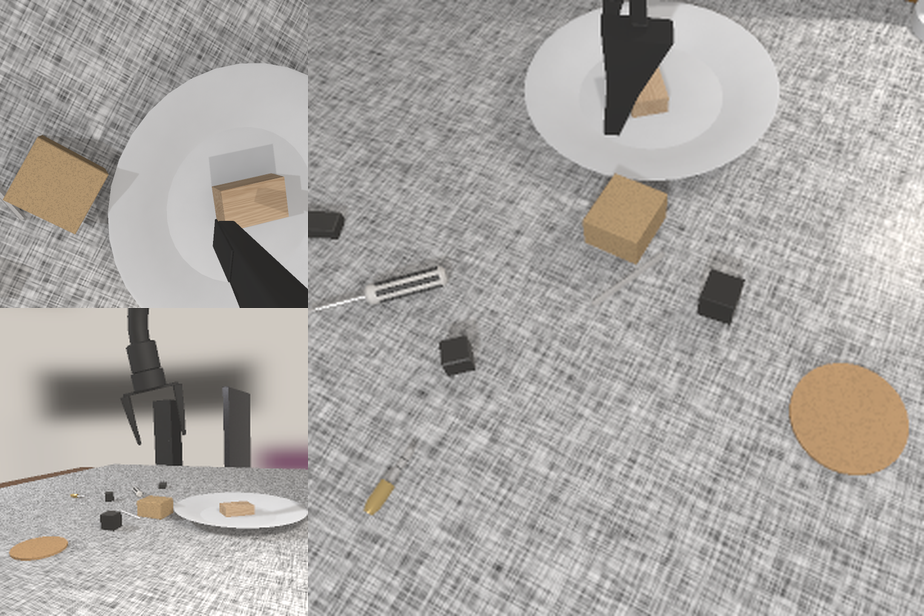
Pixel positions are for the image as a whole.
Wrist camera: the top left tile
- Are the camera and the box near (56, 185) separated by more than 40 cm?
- no
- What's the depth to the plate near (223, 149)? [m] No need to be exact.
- around 0.31 m
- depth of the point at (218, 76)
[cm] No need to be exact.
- around 29 cm
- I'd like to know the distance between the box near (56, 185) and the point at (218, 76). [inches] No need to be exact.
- around 6 in
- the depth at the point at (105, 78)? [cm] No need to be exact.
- around 28 cm
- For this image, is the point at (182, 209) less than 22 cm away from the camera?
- no
